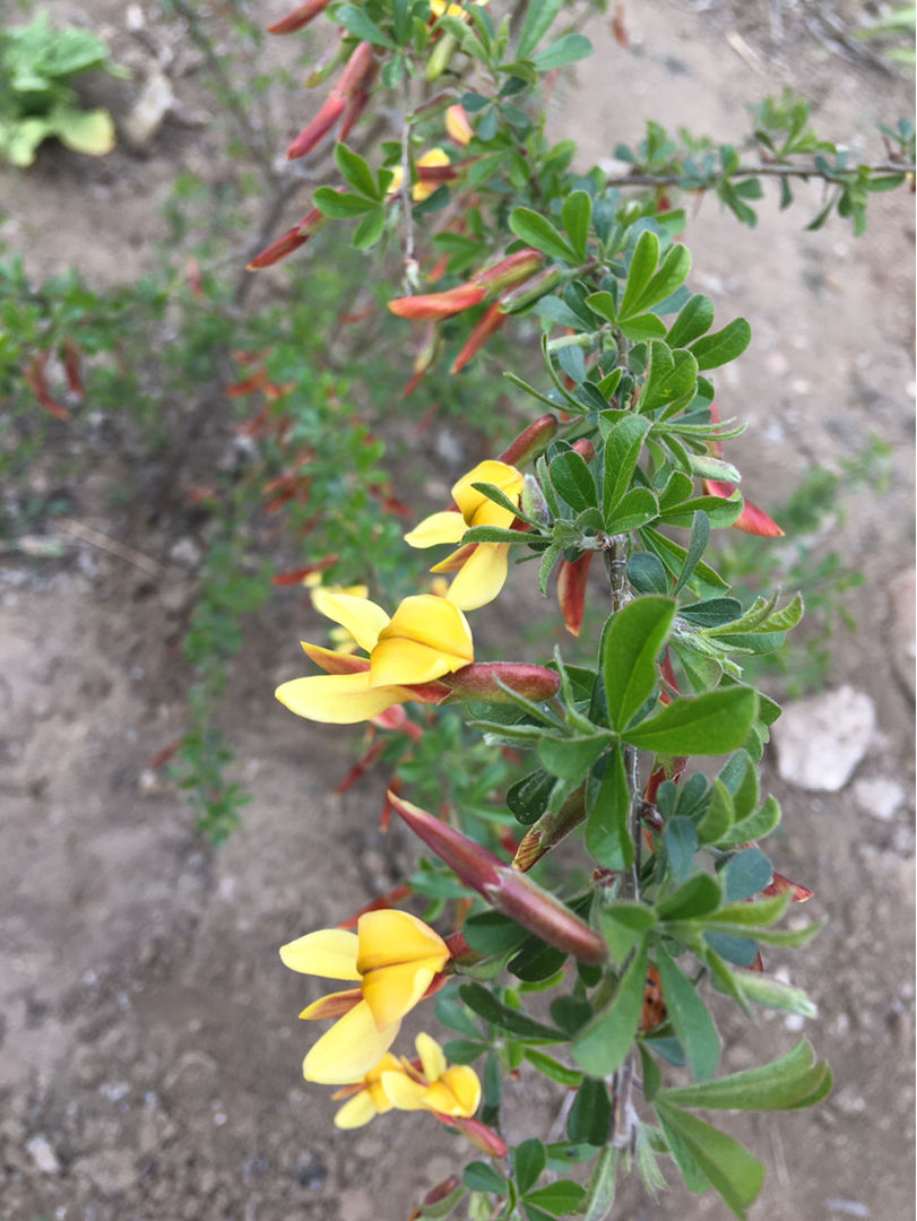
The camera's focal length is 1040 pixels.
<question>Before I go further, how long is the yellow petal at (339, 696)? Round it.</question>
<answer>~0.02 meters.</answer>
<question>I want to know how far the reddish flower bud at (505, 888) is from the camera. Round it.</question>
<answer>~0.10 meters.</answer>
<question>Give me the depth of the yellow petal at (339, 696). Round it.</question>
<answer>~0.11 meters.</answer>
